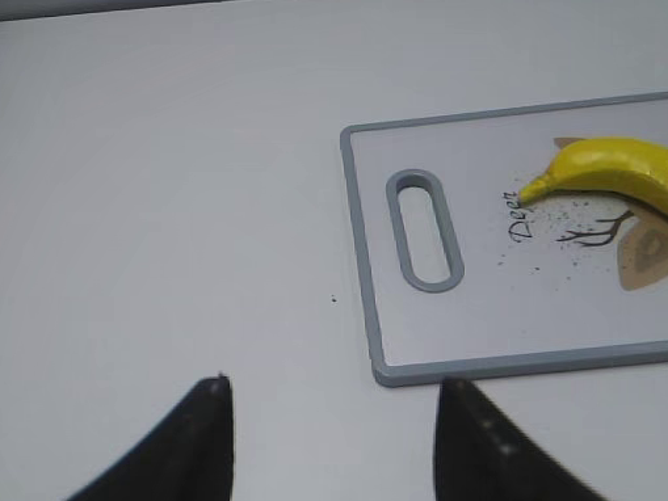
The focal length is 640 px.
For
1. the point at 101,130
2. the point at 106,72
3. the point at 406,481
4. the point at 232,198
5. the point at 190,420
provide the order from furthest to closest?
1. the point at 106,72
2. the point at 101,130
3. the point at 232,198
4. the point at 406,481
5. the point at 190,420

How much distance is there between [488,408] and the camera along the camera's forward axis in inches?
4.13

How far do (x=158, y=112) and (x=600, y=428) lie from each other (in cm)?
40.7

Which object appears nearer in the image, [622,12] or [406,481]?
[406,481]

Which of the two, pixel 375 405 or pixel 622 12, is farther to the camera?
pixel 622 12

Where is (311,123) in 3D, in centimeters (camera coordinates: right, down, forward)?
(-1.8, -10.2, 52.0)

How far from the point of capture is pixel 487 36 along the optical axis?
22.84 inches

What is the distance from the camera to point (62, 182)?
49.3 cm

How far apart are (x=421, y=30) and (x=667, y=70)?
0.206 meters

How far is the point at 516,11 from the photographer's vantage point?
601mm

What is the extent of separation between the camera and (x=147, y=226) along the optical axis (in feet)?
1.511

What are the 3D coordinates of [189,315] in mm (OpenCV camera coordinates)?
(-92, 42, 410)

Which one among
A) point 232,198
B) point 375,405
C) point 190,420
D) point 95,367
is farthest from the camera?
point 232,198

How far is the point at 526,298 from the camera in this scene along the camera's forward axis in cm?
39.7

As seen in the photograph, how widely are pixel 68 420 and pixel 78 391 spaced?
0.018 m

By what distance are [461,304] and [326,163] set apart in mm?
161

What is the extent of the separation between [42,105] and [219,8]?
19.6 cm

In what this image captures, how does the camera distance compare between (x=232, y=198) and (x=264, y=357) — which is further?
(x=232, y=198)

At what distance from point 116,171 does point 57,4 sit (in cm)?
26.4

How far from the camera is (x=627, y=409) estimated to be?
35.6cm

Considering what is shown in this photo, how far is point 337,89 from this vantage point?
546 millimetres

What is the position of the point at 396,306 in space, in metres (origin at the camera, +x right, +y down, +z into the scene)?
(0.039, 0.035, 0.399)

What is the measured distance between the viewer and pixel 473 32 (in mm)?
586
